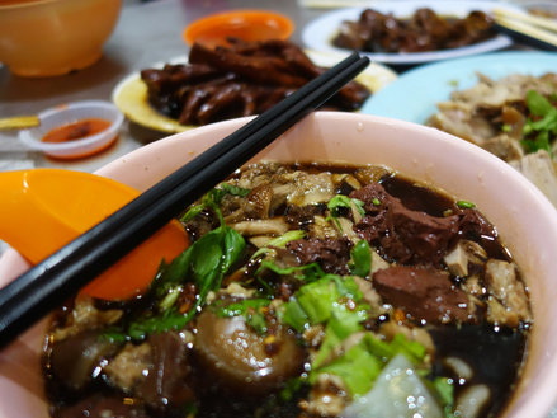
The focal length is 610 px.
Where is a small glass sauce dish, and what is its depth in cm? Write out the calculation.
Pixel: (75, 130)
Edge pixels: (22, 140), (122, 120)
Size in pixels = √((122 − 22)² + (140 − 120)²) = 102 px
Physical size ≈ 6.4 cm
Distance = focal length × physical size ÷ size in pixels = 610 × 6.4 ÷ 102 = 38.3 cm
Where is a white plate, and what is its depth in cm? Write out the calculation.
Pixel: (163, 123)
Edge pixels: (114, 103), (391, 70)
Size in pixels = √((391 − 114)² + (103 − 70)²) = 279 px
Physical size ≈ 17.7 cm
Distance = focal length × physical size ÷ size in pixels = 610 × 17.7 ÷ 279 = 38.7 cm
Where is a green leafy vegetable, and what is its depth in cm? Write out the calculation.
Pixel: (180, 273)
Edge pixels: (112, 339), (237, 233)
Size in pixels = √((237 − 112)² + (339 − 233)²) = 164 px
Physical size ≈ 6.0 cm
Distance = focal length × physical size ÷ size in pixels = 610 × 6.0 ÷ 164 = 22.3 cm
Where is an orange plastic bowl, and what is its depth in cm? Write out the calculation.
Pixel: (239, 27)
Edge pixels: (183, 33), (292, 23)
Size in pixels = √((292 − 183)² + (33 − 23)²) = 109 px
Physical size ≈ 8.9 cm
Distance = focal length × physical size ÷ size in pixels = 610 × 8.9 ÷ 109 = 49.8 cm
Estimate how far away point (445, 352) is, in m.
0.205
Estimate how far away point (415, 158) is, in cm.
24.4
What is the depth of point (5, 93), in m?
0.445
